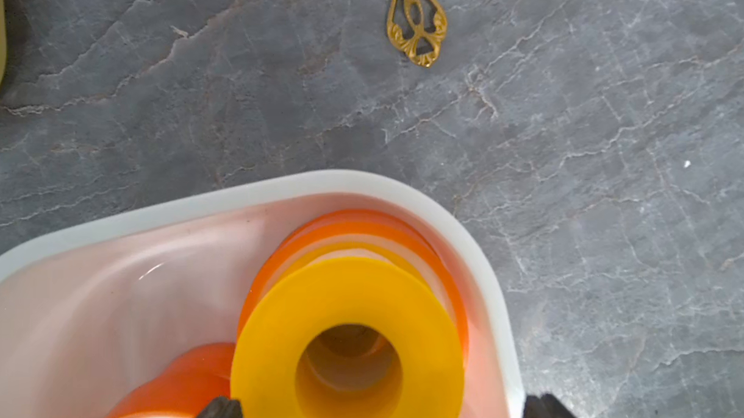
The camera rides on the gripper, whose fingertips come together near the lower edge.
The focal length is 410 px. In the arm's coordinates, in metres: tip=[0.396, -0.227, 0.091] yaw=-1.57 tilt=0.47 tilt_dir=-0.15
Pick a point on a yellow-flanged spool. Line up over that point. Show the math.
Yellow-flanged spool: pixel (347, 379)
Going straight down, the gripper lands at: (376, 377)
Offset right in the image ≈ -0.008 m
Offset up in the image ≈ -0.002 m
Image right, in the arm's axes = (cos(yaw), sin(yaw)) = (cos(-1.57), sin(-1.57)) = (0.001, -1.000)
Image up, in the arm's axes = (-sin(yaw), cos(yaw)) = (1.000, 0.001)
Move = offset right * image right + offset up * image up = -0.008 * (0.001, -1.000) + (-0.002) * (1.000, 0.001) = (-0.002, 0.008) m
Target = tip + move = (0.396, -0.227) + (-0.002, 0.008) = (0.394, -0.219) m
Length of the move = sqrt((-0.002)^2 + 0.008^2) = 0.008 m
Lined up to begin with (within 0.02 m)? 0.008 < 0.02, so yes
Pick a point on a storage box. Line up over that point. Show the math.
Storage box: pixel (338, 182)
Going straight down, the gripper lands at: (376, 377)
Offset right in the image ≈ -0.010 m
Offset up in the image ≈ 0.050 m
Image right, in the arm's axes = (cos(yaw), sin(yaw)) = (cos(-1.57), sin(-1.57)) = (0.001, -1.000)
Image up, in the arm's axes = (-sin(yaw), cos(yaw)) = (1.000, 0.001)
Move = offset right * image right + offset up * image up = -0.010 * (0.001, -1.000) + 0.050 * (1.000, 0.001) = (0.050, 0.010) m
Target = tip + move = (0.396, -0.227) + (0.050, 0.010) = (0.446, -0.217) m
Length of the move = sqrt(0.050^2 + 0.010^2) = 0.051 m
Lined up to begin with (within 0.02 m)? 0.051 >= 0.02, so no
